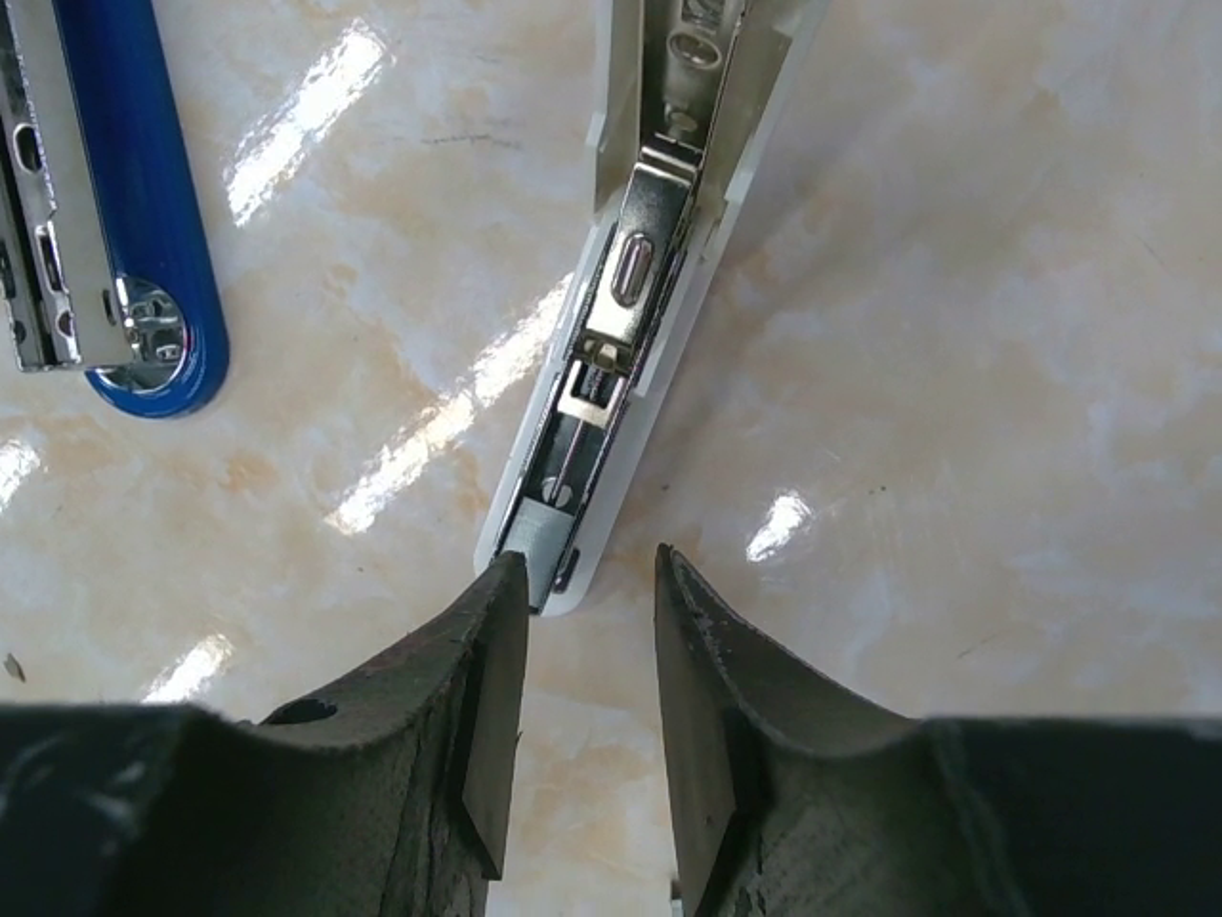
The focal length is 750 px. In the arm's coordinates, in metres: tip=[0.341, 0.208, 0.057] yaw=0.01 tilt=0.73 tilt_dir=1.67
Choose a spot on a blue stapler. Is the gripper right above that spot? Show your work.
Blue stapler: at (111, 297)
Where the gripper would land: (605, 523)
Gap right in the picture ≈ -0.111 m
Gap up in the picture ≈ 0.054 m
Picture right, in the arm's axes = (cos(yaw), sin(yaw)) = (cos(0.01), sin(0.01)) = (1.000, 0.010)
Picture up, in the arm's axes = (-sin(yaw), cos(yaw)) = (-0.010, 1.000)
Move = gap right * picture right + gap up * picture up = -0.111 * (1.000, 0.010) + 0.054 * (-0.010, 1.000) = (-0.112, 0.053) m
Target = tip + move = (0.341, 0.208) + (-0.112, 0.053) = (0.229, 0.261) m
Length of the move = sqrt((-0.112)^2 + 0.053^2) = 0.124 m
Lined up (within 0.02 m)? 0.124 >= 0.02, so no
